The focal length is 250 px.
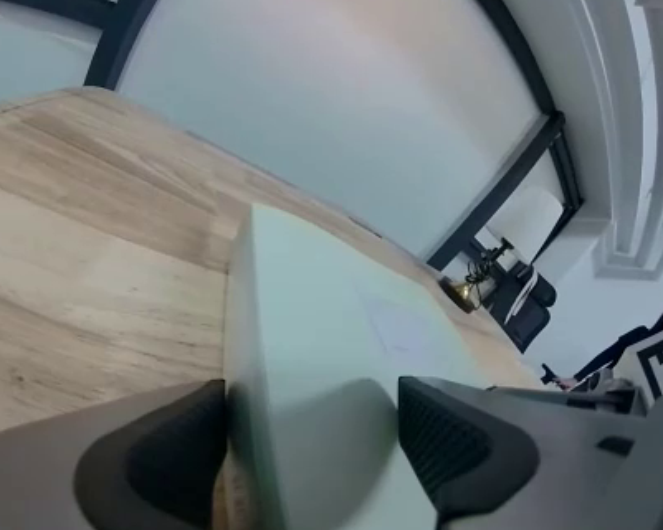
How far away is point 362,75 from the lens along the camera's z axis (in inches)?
28.27

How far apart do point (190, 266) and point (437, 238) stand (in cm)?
128.7

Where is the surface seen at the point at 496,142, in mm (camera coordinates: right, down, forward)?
(786, -573, 1001)

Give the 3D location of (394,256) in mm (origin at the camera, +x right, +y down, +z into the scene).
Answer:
(151, -20, 591)

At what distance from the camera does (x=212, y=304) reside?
0.16 meters

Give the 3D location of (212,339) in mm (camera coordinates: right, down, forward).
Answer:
(-71, 45, 136)

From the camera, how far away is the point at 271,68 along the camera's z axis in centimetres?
64.1

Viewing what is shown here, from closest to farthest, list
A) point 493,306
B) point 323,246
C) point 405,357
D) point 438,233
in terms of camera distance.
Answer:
point 405,357, point 323,246, point 438,233, point 493,306

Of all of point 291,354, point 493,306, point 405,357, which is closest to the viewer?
point 291,354

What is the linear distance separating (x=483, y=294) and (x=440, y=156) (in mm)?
1128

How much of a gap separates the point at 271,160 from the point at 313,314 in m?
0.84

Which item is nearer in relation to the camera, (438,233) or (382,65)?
(382,65)

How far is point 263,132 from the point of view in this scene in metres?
0.76

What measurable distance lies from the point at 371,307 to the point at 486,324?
767 millimetres

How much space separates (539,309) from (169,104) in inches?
87.25

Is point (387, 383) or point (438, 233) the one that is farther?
point (438, 233)

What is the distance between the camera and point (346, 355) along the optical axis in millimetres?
105

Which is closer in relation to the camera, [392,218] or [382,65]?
[382,65]

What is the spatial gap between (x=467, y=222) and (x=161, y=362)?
139.5 centimetres

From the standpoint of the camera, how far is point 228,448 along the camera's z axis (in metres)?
0.09

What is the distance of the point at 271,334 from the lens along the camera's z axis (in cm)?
9.2

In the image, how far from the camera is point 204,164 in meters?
0.32

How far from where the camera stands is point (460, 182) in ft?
3.56
